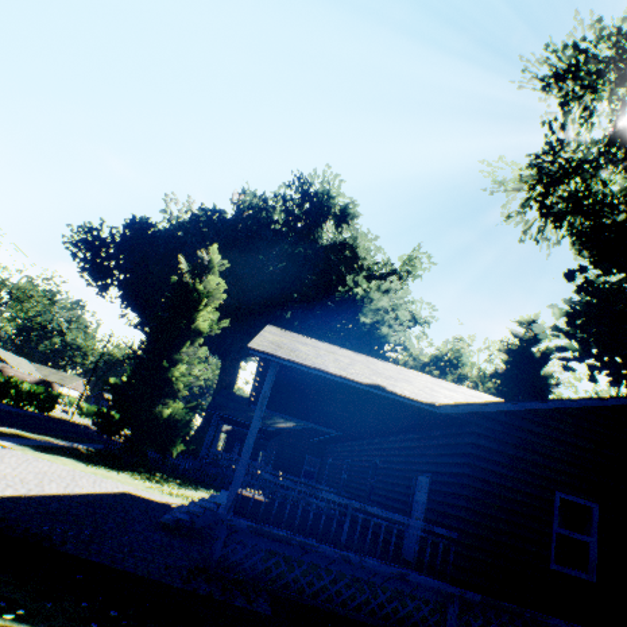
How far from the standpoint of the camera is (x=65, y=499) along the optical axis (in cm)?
1102

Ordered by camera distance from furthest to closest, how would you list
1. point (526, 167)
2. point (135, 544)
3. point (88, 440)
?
point (88, 440), point (526, 167), point (135, 544)

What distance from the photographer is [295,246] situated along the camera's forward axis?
51.7 meters

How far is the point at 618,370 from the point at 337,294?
106 ft

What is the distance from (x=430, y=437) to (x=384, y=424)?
77.4 inches

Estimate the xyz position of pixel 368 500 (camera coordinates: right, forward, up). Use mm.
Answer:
(2145, 17174, -7306)

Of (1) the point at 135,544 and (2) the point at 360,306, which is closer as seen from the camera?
(1) the point at 135,544

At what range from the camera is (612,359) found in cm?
1642

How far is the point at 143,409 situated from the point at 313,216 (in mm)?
39978

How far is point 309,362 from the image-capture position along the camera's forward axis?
1007cm

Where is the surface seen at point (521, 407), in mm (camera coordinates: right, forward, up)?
(4749, 10095, -2149)

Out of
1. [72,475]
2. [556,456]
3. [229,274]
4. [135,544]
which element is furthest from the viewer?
[229,274]

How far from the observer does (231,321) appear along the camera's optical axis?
46.0 meters

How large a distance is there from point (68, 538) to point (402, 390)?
7.43m

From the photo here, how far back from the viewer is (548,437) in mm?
10517

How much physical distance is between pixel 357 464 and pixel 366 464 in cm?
141

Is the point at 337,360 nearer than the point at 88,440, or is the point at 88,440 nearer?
the point at 337,360

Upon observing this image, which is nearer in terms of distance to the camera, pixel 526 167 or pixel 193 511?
pixel 193 511

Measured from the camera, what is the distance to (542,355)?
45.6m

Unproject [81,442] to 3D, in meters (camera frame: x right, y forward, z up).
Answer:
(-14.82, 27.40, -8.23)

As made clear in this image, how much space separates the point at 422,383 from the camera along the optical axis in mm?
13039

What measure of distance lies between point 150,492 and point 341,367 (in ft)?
34.7

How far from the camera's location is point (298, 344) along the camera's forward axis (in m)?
12.8
